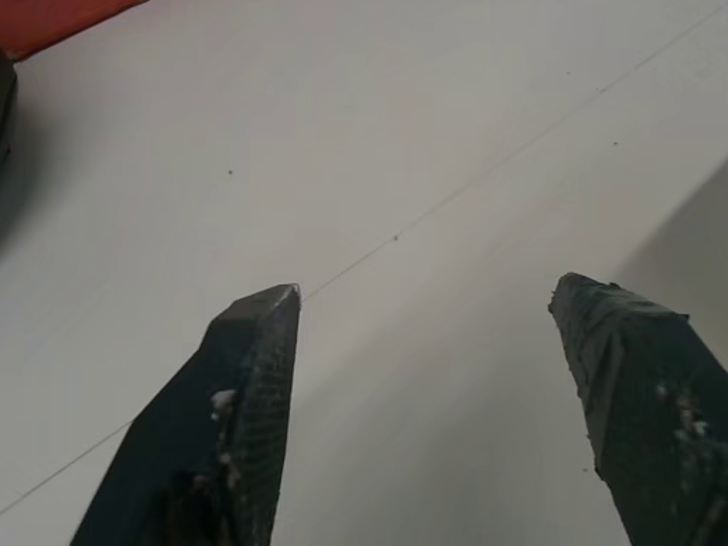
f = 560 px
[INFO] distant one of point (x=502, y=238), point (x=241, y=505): point (x=502, y=238)
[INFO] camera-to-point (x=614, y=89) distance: 24 centimeters
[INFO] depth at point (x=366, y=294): 21 centimeters
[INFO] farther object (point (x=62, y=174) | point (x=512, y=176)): point (x=62, y=174)
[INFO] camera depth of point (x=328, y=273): 22 centimeters
